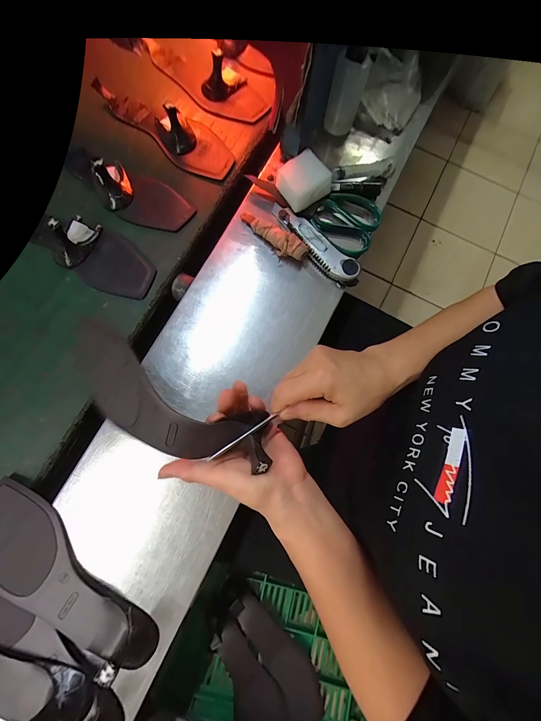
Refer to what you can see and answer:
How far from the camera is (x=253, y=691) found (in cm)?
46.5

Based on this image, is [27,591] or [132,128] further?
[132,128]

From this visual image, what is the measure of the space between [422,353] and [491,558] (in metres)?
0.19

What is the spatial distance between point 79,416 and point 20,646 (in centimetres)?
23.7

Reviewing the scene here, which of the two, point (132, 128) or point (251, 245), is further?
point (132, 128)

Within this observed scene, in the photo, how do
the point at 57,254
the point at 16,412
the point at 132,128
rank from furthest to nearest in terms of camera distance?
the point at 132,128 → the point at 57,254 → the point at 16,412

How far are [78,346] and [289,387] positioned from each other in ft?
1.03

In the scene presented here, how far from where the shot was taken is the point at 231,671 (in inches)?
18.42

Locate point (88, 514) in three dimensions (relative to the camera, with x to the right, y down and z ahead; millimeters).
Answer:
(-216, 183, 330)

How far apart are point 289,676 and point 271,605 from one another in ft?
0.35

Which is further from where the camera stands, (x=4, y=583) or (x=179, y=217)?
(x=179, y=217)

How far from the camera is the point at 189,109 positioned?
481 mm

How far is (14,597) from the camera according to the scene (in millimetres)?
302

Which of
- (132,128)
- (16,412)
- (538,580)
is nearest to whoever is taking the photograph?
(538,580)

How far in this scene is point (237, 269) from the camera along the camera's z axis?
402 mm

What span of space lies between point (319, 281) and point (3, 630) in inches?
21.64

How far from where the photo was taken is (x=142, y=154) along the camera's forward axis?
0.46 m

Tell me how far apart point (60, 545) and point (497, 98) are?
96.84 inches

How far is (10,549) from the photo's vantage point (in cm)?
31.5

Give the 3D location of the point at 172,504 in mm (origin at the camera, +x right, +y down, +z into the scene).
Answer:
(-119, 174, 337)

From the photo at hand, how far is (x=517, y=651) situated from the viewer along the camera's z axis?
21.0 centimetres

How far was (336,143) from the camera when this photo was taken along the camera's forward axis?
47.0 centimetres

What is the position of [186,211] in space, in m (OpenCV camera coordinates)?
(-0.132, -0.234, 0.438)
